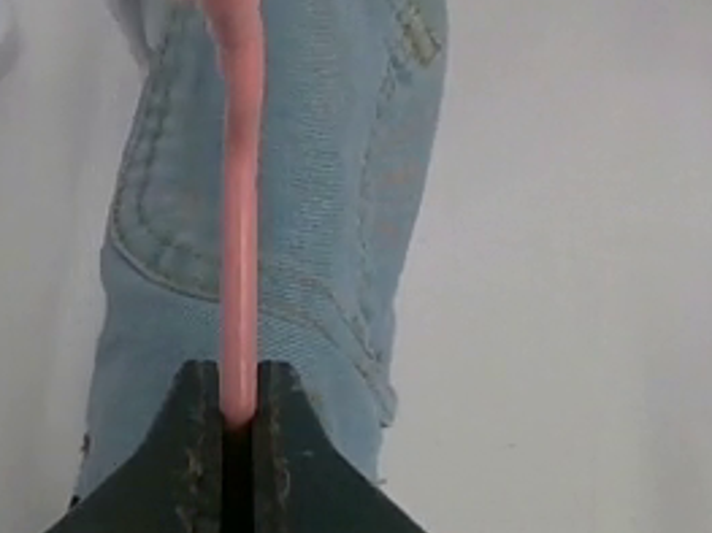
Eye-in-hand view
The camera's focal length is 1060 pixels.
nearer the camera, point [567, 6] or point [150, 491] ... point [150, 491]
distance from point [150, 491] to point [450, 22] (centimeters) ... 58
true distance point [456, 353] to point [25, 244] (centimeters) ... 23
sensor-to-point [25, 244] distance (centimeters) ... 55
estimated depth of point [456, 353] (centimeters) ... 56
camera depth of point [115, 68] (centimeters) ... 59
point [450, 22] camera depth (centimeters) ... 64
